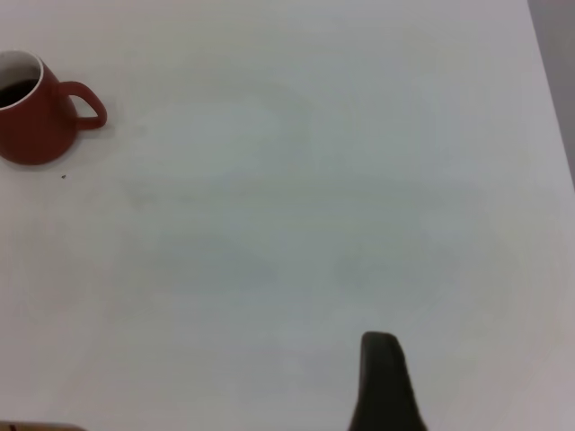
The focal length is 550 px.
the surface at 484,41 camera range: 66.5 centimeters.
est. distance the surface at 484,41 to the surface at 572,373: 39.9 centimeters.
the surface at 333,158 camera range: 57.9 centimeters.
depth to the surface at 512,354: 47.5 centimeters.
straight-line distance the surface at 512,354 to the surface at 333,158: 25.4 centimeters.
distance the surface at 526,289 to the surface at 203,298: 29.5 centimeters.
